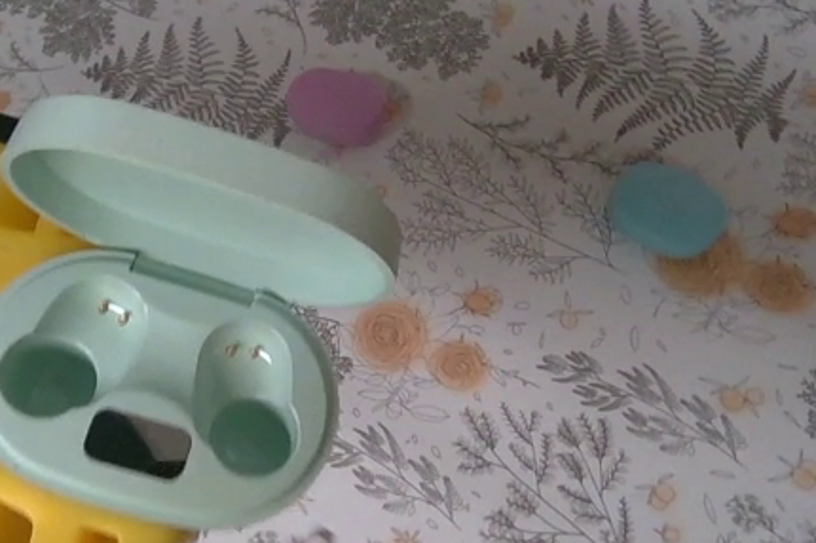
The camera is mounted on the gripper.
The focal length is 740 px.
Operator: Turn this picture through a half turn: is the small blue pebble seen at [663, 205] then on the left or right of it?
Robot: left
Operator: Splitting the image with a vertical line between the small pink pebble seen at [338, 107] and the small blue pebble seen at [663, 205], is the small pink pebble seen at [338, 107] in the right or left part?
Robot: left
